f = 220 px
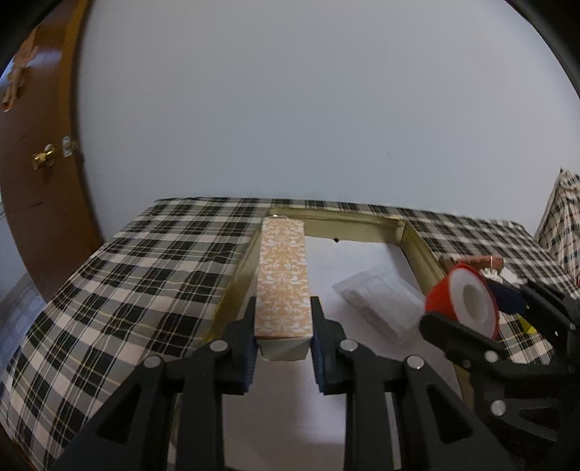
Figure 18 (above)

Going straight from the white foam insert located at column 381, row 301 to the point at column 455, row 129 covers 17.4 inches.
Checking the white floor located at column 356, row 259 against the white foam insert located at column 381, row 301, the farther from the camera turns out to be the white floor.
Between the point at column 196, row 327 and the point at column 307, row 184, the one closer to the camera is the point at column 196, row 327.
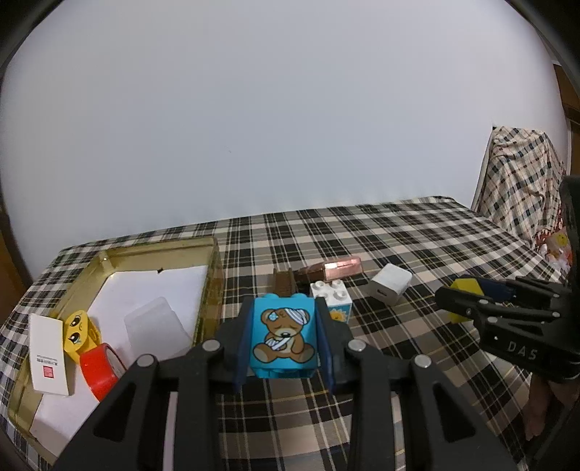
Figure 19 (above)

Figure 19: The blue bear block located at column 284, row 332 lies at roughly 3.9 inches from the camera.
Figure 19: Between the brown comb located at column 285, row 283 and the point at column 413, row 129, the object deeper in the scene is the point at column 413, row 129.
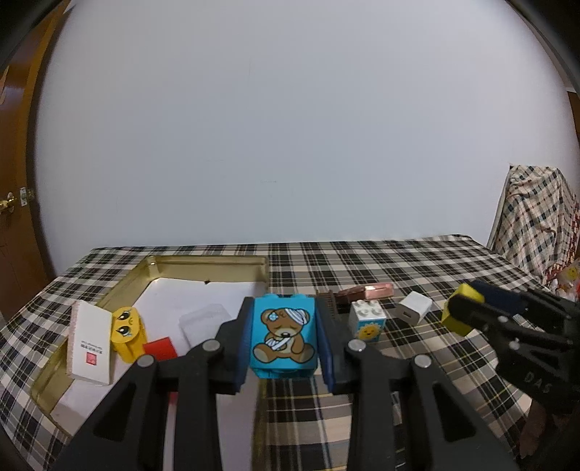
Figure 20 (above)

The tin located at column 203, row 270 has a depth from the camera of 12.3 inches.
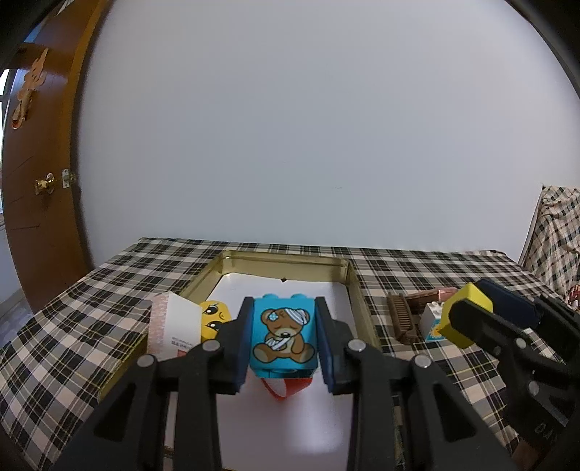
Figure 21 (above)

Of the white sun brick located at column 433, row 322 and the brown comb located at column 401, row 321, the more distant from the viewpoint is the brown comb.
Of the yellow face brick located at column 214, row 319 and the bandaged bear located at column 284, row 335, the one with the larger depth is the yellow face brick.
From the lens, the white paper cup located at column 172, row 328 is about 6.0 inches away.
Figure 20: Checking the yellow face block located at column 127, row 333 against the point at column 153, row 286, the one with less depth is the yellow face block located at column 127, row 333.
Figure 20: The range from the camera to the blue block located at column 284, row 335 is 3.8 inches.
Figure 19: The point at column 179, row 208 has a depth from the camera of 16.1 inches.
